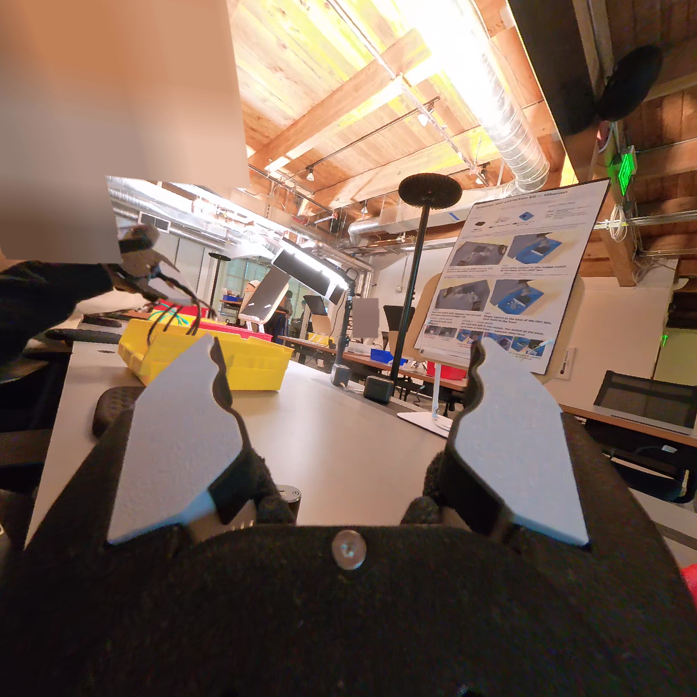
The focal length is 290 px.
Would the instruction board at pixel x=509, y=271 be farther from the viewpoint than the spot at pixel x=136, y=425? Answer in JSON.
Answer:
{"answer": true}
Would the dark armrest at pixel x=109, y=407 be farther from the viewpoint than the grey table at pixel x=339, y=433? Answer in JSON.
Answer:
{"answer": false}
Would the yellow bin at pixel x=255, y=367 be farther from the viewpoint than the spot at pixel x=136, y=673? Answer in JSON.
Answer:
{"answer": true}
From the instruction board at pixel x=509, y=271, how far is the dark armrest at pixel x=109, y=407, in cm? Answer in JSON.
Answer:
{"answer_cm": 73.6}
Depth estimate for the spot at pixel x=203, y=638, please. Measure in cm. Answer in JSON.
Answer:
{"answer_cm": 4.1}
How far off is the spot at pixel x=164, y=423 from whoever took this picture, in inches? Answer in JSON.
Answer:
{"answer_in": 3.1}
